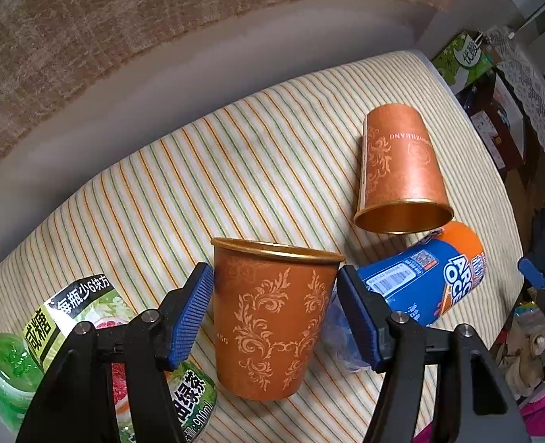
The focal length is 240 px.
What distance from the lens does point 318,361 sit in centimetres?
16.4

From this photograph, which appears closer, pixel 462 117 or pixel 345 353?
pixel 345 353

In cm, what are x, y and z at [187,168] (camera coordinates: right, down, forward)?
(-6.1, -3.8, 16.7)

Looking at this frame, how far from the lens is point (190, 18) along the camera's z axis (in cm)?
10.2

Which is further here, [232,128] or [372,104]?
[372,104]

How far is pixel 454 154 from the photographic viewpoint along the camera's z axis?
0.22 meters

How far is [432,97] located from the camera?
0.732 feet

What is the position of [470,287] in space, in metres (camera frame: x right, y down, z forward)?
(0.142, 0.050, 0.129)

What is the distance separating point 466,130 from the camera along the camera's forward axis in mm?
229

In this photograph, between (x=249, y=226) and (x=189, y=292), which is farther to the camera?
(x=249, y=226)

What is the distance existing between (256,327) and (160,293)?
0.09 meters

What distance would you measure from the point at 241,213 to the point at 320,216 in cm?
5.8

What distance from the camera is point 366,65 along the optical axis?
212 millimetres

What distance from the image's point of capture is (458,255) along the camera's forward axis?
0.426 feet

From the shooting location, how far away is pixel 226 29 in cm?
13.0

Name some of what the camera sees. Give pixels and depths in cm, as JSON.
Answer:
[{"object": "upright cup", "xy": [272, 321], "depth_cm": 10.2}, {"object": "green tea bottle", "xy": [85, 313], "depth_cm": 8.6}]

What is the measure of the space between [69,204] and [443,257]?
0.908 ft

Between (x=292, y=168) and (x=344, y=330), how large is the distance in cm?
11.8
